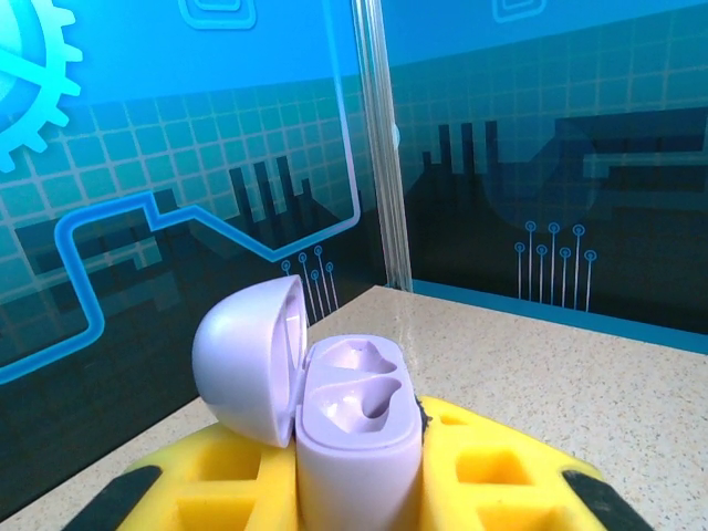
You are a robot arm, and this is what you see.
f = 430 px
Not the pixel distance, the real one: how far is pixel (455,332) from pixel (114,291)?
483 millimeters
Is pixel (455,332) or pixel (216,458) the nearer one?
pixel (216,458)
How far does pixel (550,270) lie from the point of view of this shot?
705 millimeters
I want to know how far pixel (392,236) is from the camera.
877 millimeters
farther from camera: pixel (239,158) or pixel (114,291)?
pixel (239,158)
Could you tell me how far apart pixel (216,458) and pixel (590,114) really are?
668 millimeters
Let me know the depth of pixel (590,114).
586 millimeters
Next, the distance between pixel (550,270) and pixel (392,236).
307 millimeters
